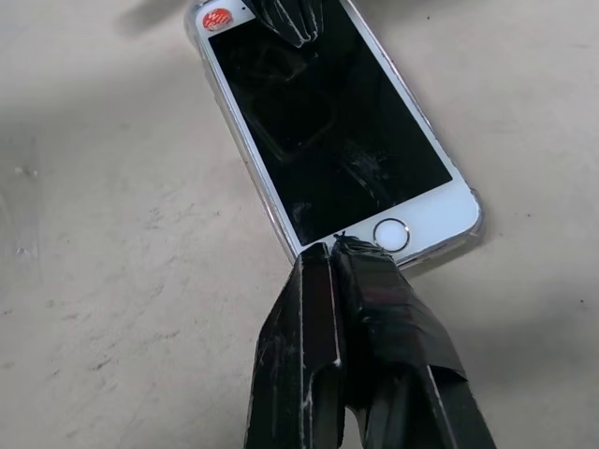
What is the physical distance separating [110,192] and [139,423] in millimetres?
76

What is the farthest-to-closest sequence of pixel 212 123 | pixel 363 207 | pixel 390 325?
pixel 212 123, pixel 363 207, pixel 390 325

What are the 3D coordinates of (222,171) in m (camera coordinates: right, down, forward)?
(-0.025, -0.018, 0.128)

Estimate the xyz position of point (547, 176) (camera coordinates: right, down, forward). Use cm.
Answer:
(8.1, -1.5, 11.8)

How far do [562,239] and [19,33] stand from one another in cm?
21.4

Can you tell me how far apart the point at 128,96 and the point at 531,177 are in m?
0.143

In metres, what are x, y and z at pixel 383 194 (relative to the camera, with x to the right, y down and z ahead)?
(0.026, -0.009, 0.110)

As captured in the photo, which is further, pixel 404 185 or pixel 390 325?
pixel 404 185

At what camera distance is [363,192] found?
4.38 inches

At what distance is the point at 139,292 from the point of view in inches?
4.76

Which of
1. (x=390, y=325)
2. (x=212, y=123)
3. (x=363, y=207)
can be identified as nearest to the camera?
(x=390, y=325)

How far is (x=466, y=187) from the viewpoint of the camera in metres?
0.107

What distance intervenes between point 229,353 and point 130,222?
0.056 metres

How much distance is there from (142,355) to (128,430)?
0.022m

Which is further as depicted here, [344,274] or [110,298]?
[110,298]

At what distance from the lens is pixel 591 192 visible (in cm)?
11.5

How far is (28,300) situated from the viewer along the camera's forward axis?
0.405ft

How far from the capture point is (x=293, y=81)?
0.124 metres

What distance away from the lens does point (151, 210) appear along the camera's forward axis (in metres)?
0.127

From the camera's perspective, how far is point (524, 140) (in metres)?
0.121

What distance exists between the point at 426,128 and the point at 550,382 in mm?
82

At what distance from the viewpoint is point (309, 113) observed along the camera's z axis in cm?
12.0

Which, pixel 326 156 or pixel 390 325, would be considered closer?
pixel 390 325
